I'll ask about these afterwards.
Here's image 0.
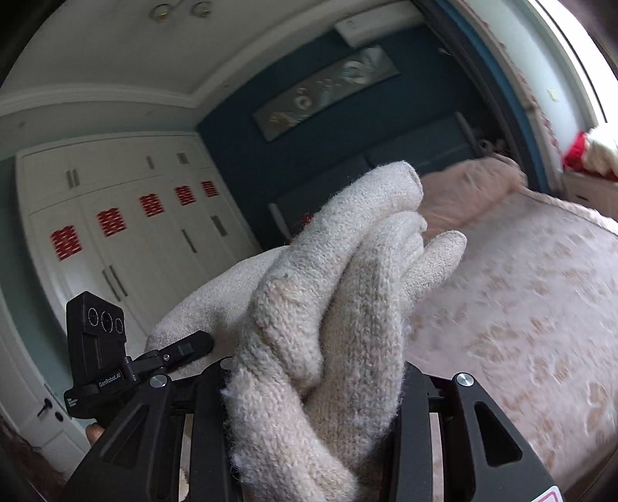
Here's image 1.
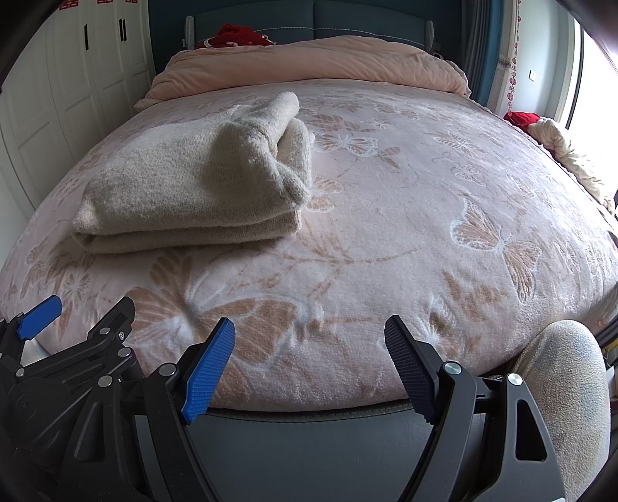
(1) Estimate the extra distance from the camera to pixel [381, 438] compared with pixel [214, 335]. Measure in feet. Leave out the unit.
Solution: 0.1
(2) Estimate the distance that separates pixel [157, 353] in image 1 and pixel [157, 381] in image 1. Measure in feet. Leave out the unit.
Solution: 0.3
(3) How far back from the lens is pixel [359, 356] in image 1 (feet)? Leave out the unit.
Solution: 0.5
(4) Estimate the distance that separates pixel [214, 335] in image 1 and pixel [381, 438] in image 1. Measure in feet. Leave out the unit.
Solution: 0.4
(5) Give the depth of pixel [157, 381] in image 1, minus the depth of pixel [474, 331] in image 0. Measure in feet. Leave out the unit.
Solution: -1.4
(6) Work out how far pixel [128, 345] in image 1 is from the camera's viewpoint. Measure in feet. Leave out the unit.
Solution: 0.4
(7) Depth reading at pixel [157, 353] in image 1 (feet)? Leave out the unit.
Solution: 0.4
